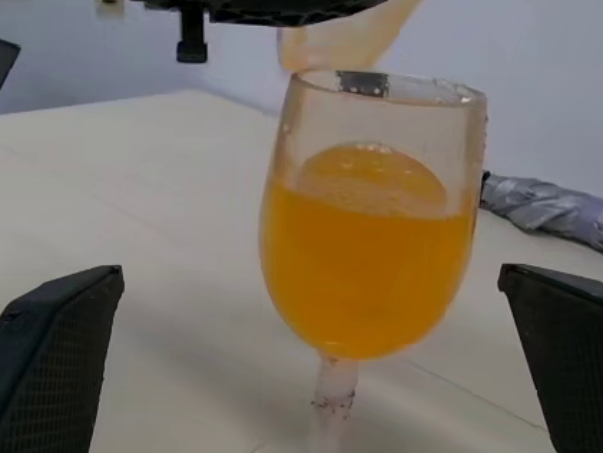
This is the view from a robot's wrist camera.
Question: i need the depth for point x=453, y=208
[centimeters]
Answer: Estimated at 18.1 centimeters.

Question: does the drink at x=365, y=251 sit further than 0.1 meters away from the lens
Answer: yes

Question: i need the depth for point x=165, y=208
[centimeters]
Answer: Close to 49.2 centimeters.

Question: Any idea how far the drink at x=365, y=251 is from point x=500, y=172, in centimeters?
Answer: Straight line: 54.8 centimeters.

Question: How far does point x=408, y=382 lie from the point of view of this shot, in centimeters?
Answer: Approximately 32.4 centimeters.

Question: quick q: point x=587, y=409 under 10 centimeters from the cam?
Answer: yes

